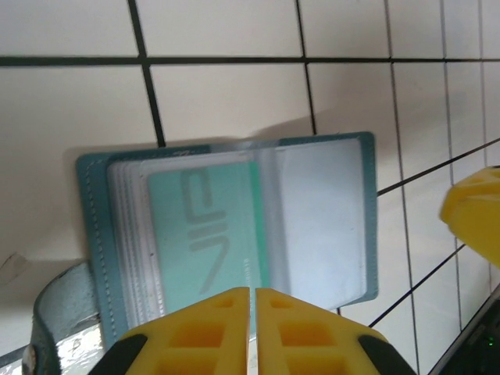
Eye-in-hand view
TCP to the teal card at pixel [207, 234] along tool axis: 4.8 centimeters.
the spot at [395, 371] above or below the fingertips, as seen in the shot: Below.
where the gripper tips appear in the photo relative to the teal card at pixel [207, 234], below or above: Below.
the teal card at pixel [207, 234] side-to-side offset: Left by 2.0 centimeters.
